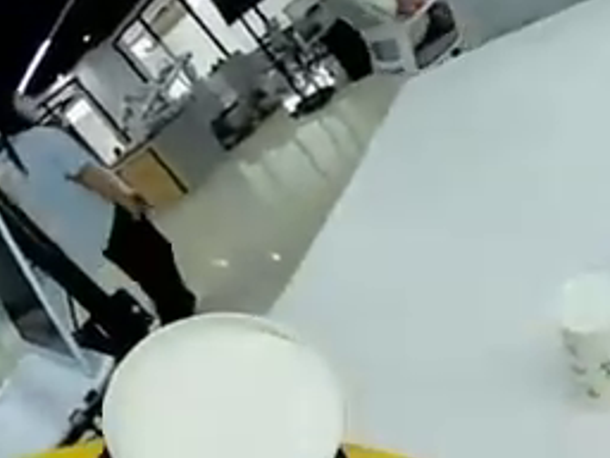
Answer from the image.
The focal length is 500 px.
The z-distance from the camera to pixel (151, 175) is 463.6 cm.
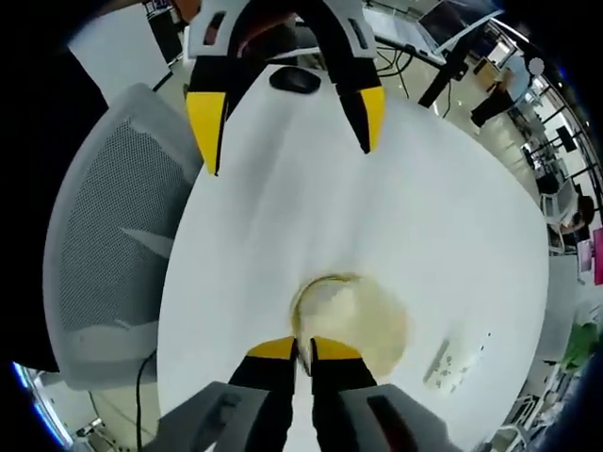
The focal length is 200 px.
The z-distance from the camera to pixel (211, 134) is 8.4 cm.
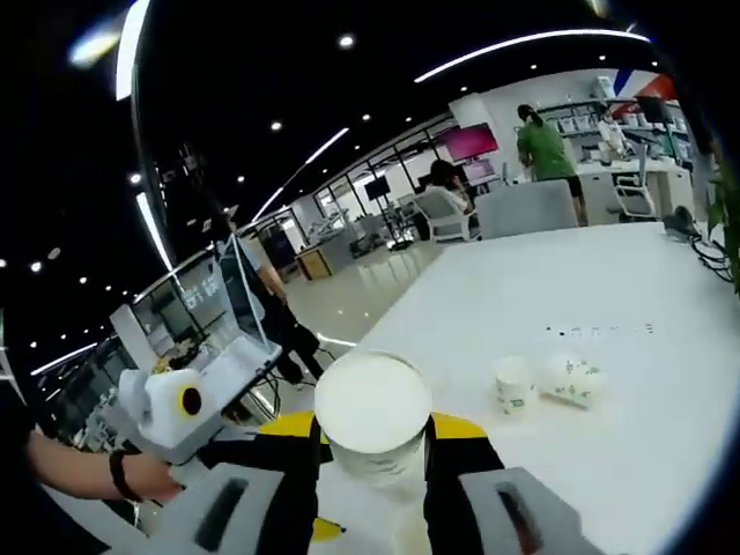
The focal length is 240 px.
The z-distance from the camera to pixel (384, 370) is 10.8 cm.
